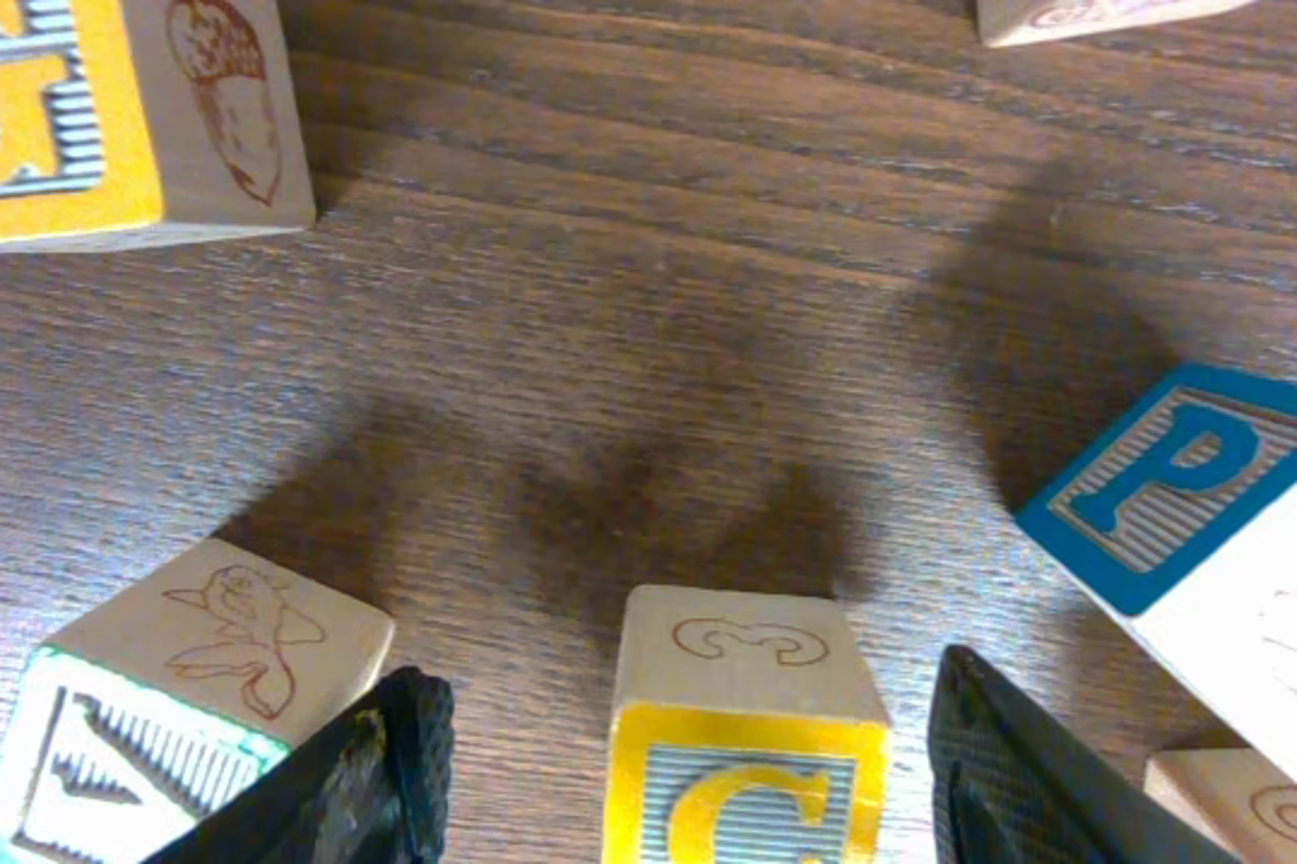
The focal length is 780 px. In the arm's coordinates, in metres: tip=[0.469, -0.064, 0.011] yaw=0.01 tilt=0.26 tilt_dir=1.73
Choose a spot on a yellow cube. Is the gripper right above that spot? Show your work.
Yellow cube: pixel (97, 114)
Where the gripper would land: (653, 708)
Error right in the picture ≈ -0.049 m
Error up in the picture ≈ 0.064 m
Picture right, in the arm's axes = (cos(yaw), sin(yaw)) = (cos(0.01), sin(0.01)) = (1.000, 0.010)
Picture up, in the arm's axes = (-sin(yaw), cos(yaw)) = (-0.010, 1.000)
Move = error right × picture right + error up × picture up = -0.049 × (1.000, 0.010) + 0.064 × (-0.010, 1.000) = (-0.050, 0.064) m
New position = tip + move = (0.469, -0.064) + (-0.050, 0.064) = (0.419, 0.000) m
Distance to move = √((-0.050)² + 0.064²) = 0.081 m
Lined up (within 0.02 m)? 0.081 ≥ 0.02, so no
